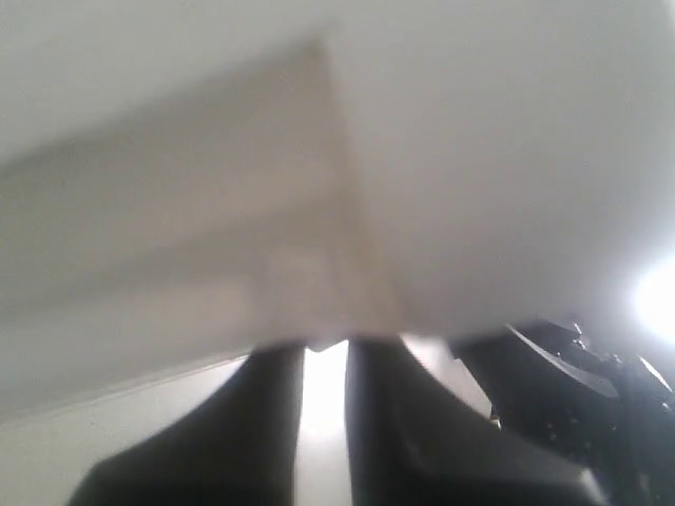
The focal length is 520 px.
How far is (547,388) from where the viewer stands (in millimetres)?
251

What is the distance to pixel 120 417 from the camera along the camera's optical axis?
29.1cm

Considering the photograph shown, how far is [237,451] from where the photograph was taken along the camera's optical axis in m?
0.061

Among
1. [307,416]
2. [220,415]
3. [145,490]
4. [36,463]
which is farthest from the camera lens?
[307,416]

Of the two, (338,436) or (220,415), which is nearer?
(220,415)

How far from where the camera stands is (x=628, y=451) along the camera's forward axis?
24.3cm

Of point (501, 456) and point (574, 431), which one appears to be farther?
point (574, 431)

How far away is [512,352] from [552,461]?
0.208 meters

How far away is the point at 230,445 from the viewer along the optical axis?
0.063m

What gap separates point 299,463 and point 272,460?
43.0 centimetres

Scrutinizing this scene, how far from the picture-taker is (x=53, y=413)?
0.252 m

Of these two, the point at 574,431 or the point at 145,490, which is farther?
the point at 574,431

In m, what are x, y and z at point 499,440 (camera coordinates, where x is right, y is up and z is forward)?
(0.021, -0.027, 0.067)

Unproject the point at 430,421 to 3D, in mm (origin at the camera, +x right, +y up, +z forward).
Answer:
(13, -26, 72)

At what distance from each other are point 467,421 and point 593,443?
21.5 cm

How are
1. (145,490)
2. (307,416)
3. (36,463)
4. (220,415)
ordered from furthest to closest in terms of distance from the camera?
1. (307,416)
2. (36,463)
3. (220,415)
4. (145,490)

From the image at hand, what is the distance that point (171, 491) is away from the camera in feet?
0.164

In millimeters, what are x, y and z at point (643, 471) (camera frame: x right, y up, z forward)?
(142, -111, 241)

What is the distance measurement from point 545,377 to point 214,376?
22.8 cm

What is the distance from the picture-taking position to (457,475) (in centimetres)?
5.5

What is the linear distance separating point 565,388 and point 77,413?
0.789 ft

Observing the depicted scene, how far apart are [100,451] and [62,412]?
0.033 m

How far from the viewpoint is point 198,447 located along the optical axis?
62 mm
